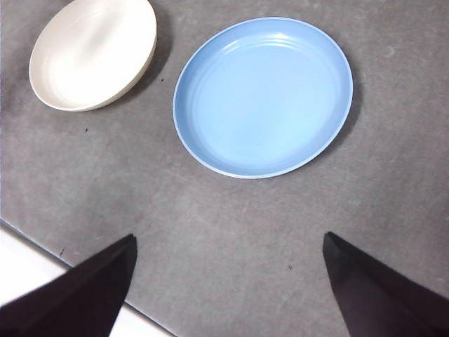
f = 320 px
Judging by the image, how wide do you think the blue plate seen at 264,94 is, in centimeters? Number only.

19.9

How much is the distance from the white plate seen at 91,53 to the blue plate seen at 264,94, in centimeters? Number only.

26.9

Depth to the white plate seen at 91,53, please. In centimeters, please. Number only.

46.1

